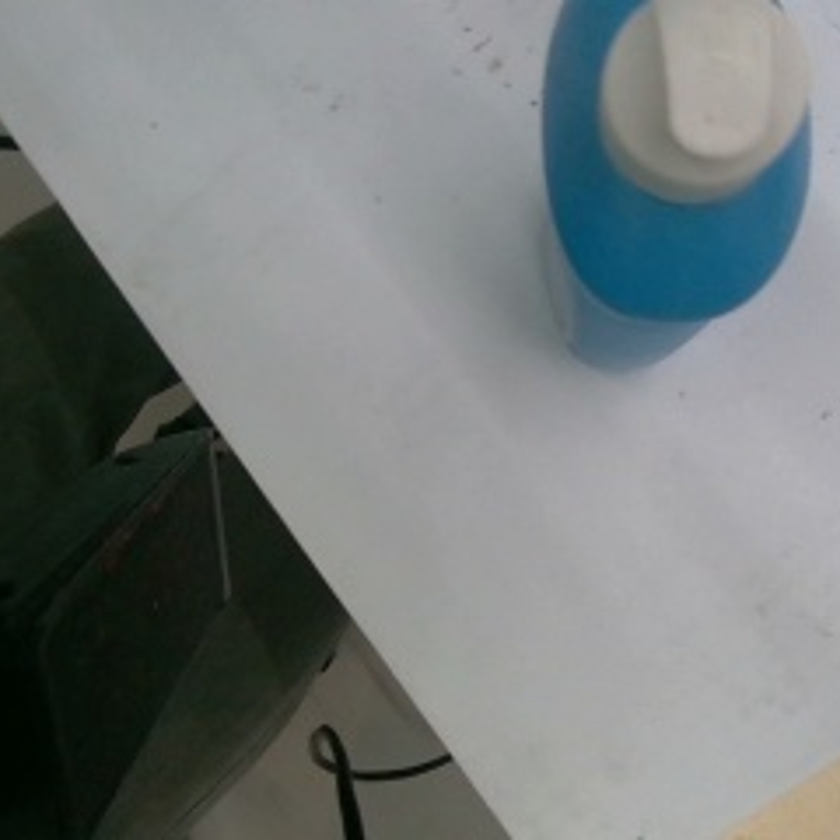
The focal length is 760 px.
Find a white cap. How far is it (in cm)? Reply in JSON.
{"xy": [708, 78], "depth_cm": 11.2}
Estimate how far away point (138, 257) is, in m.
0.328
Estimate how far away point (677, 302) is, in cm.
16.0
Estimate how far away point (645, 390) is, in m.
0.309
